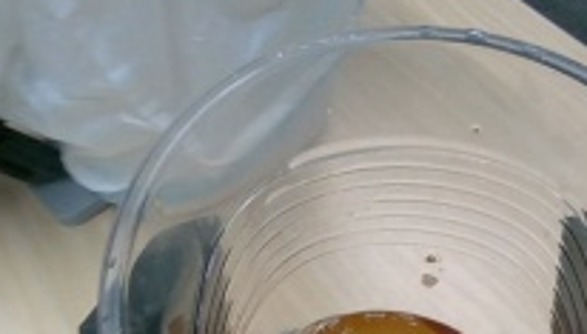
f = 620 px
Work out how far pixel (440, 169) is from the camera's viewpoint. 14.0 cm.
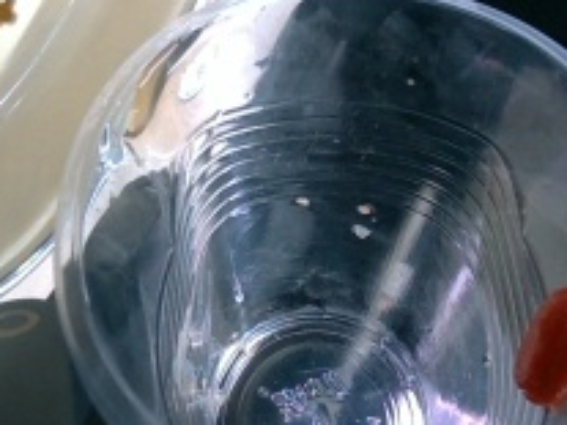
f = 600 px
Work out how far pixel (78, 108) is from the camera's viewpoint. 13.4 cm.
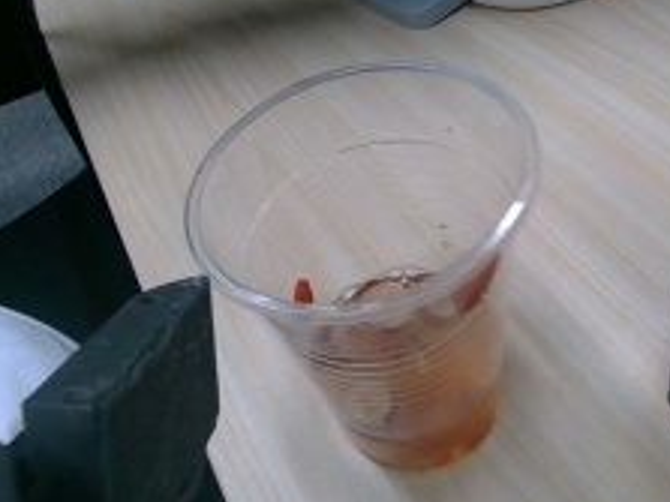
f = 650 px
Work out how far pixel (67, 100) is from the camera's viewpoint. 35.6 cm.
